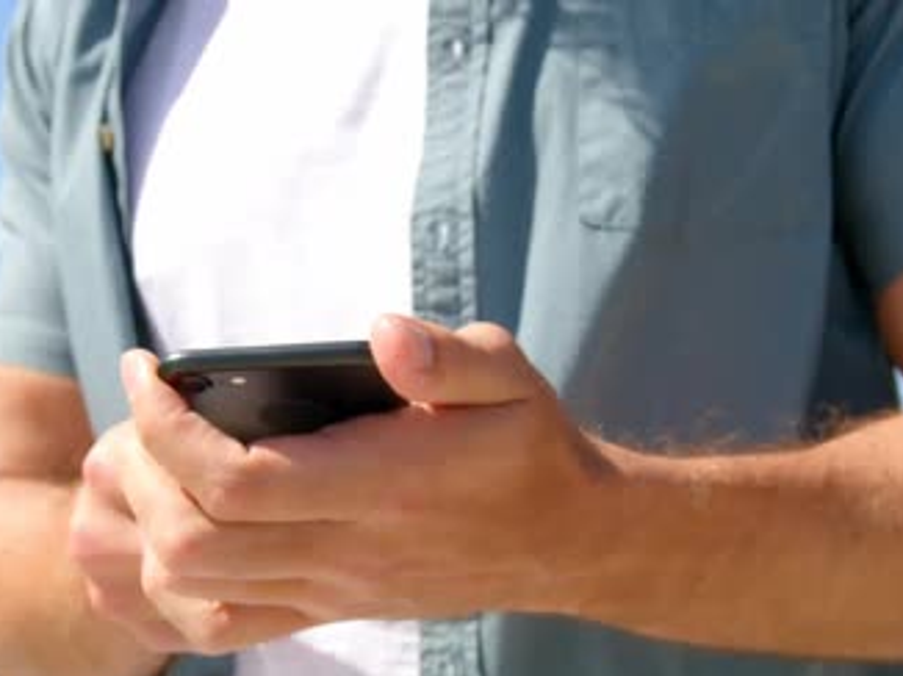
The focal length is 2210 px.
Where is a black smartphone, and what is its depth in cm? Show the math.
Pixel: (281, 386)
Opposite edges: (159, 375), (405, 403)
Size in the image = sqrt((405 - 159)**2 + (403 - 375)**2) = 248 px
Actual size ~ 6.8 cm
Distance = focal length * actual size / size in the image = 2210 * 6.8 / 248 = 60.6 cm
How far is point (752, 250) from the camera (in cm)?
74.6
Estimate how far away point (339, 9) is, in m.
0.833
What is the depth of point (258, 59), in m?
0.850
